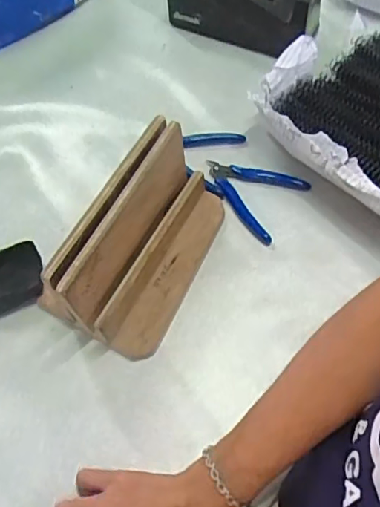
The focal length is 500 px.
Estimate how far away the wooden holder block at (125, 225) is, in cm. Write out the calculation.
Opposite edges: (179, 124), (64, 321)
Actual size across the line of sight ≈ 22.6 cm
Apparent size = √((179 − 64)² + (321 − 124)²) = 228 px
Distance = focal length × actual size ÷ apparent size = 500 × 22.6 ÷ 228 = 49.6 cm
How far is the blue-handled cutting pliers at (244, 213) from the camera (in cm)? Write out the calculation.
Opposite edges: (207, 162), (310, 186)
Actual size across the line of sight ≈ 12.3 cm
Apparent size = √((310 − 207)² + (186 − 162)²) = 106 px
Distance = focal length × actual size ÷ apparent size = 500 × 12.3 ÷ 106 = 58.0 cm
